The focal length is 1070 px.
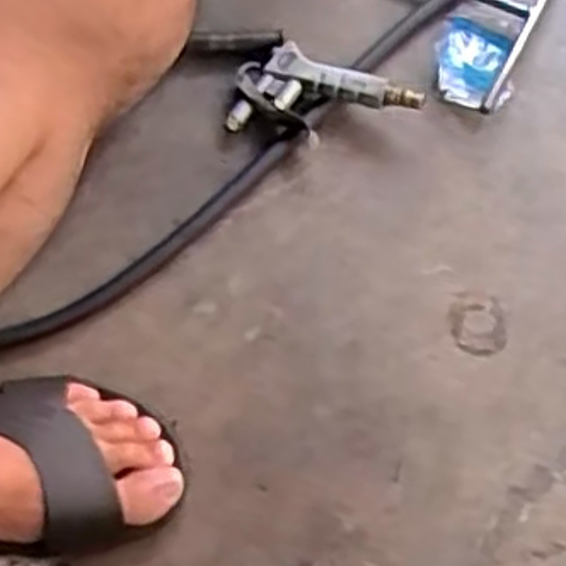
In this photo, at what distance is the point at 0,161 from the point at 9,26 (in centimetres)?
5.0

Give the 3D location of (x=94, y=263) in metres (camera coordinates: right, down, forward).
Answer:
(-0.124, -0.013, 0.712)

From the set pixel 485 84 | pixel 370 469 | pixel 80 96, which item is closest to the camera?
pixel 80 96

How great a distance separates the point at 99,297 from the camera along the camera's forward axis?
2.298 feet

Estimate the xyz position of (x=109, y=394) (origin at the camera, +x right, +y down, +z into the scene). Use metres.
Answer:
(-0.105, 0.068, 0.663)

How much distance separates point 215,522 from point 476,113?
0.331 m

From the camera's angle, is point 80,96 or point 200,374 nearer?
point 80,96

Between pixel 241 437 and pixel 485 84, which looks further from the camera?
pixel 485 84

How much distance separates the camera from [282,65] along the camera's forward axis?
745 millimetres

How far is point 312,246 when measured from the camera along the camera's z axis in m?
0.717

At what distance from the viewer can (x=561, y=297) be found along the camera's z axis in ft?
2.303

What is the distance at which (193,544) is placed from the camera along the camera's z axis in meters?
0.650

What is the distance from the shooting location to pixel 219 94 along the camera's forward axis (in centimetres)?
76.1

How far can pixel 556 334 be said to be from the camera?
693 millimetres

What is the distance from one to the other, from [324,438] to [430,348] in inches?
3.58

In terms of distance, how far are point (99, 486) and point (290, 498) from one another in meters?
0.116

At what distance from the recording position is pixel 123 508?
624 millimetres

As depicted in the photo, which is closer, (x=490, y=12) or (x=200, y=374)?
(x=200, y=374)

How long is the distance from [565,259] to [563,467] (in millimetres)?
141

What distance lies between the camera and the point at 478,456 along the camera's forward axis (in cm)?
66.4

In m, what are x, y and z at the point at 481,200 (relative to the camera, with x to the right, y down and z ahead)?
(0.137, -0.057, 0.729)

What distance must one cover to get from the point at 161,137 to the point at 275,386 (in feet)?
0.659

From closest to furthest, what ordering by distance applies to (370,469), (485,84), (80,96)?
(80,96), (370,469), (485,84)
